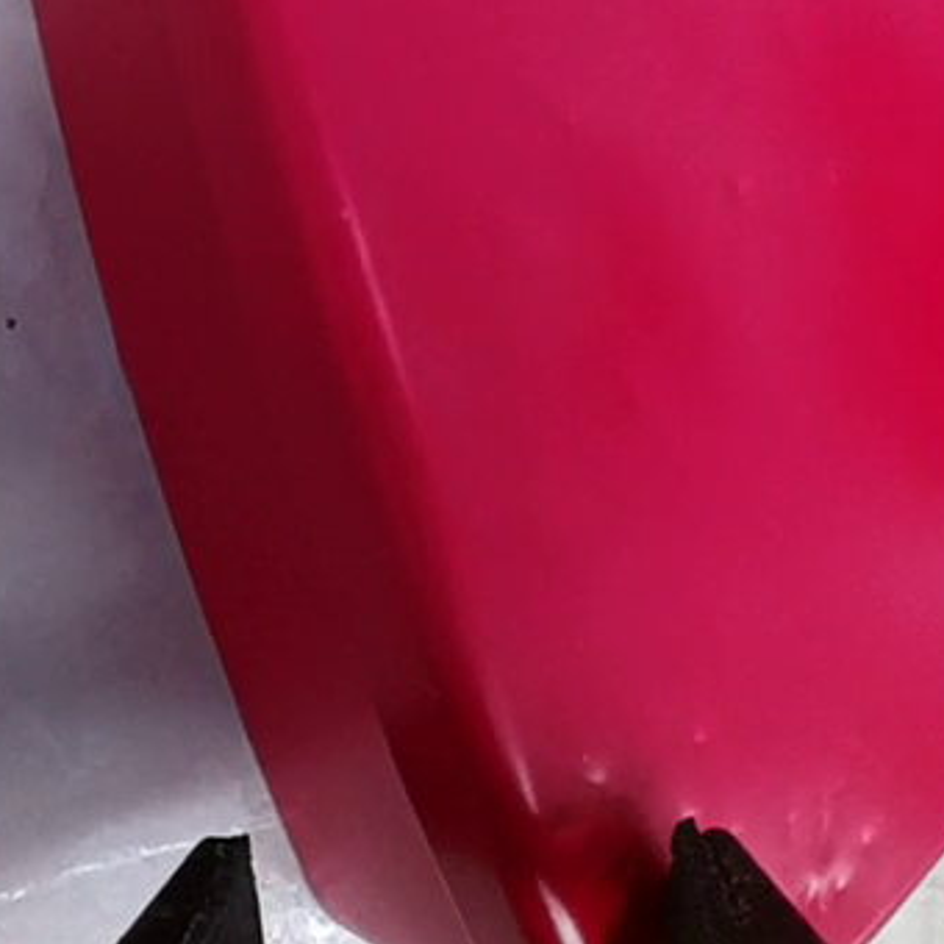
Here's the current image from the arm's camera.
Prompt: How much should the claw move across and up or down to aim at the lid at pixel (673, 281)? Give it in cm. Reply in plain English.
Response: Depth aside, aligning with the lid needs a move of 2.2cm to the right and 5.4cm up.

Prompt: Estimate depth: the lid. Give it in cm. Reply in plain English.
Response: The estimated depth of the lid from the camera is 10.0cm.

